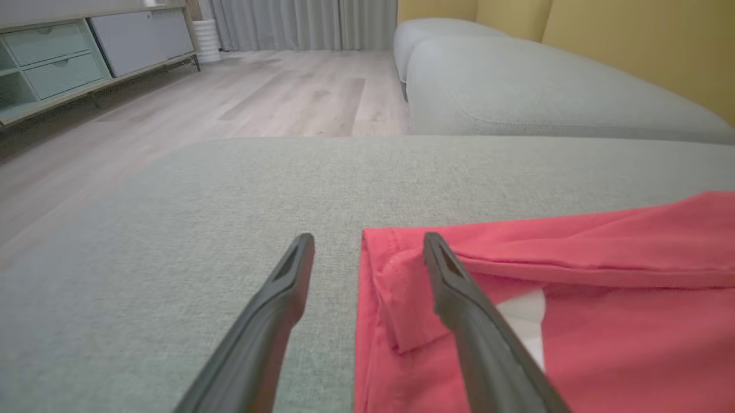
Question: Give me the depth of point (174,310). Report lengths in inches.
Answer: 6.0 inches

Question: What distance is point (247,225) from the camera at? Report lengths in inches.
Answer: 8.1 inches

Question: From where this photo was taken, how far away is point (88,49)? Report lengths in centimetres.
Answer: 142.4 centimetres

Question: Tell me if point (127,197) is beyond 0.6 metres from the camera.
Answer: No

